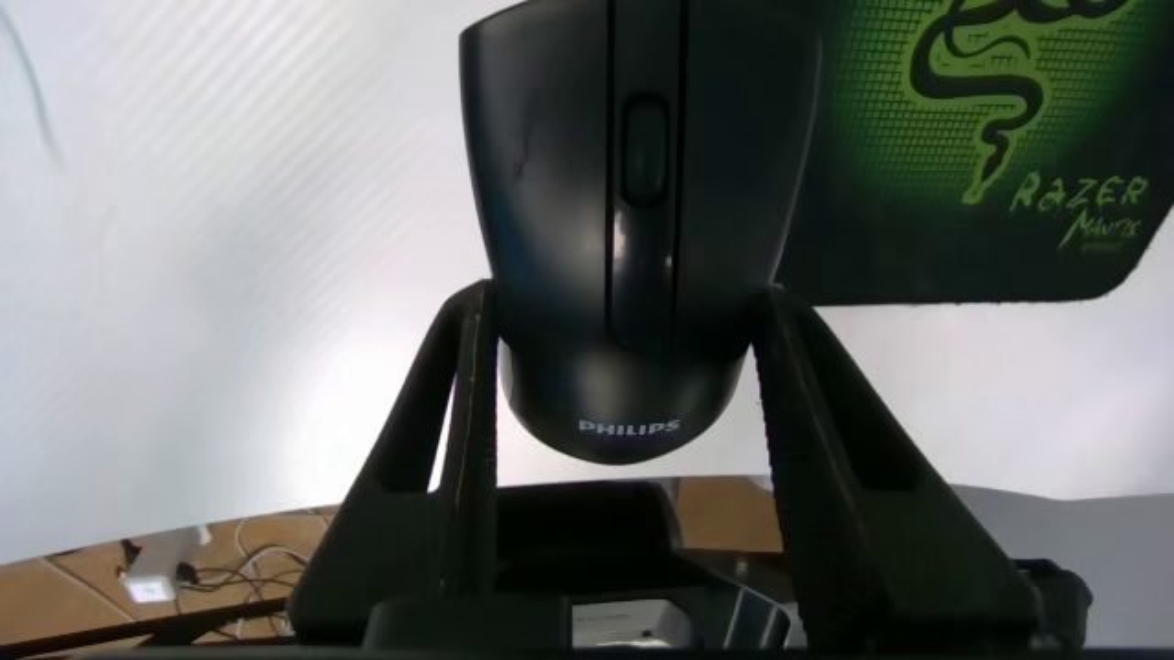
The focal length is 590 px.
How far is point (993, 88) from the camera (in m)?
0.247
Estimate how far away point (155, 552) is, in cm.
110.4
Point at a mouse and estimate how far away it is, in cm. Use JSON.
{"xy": [642, 99], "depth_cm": 9.0}
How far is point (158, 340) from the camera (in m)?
0.246
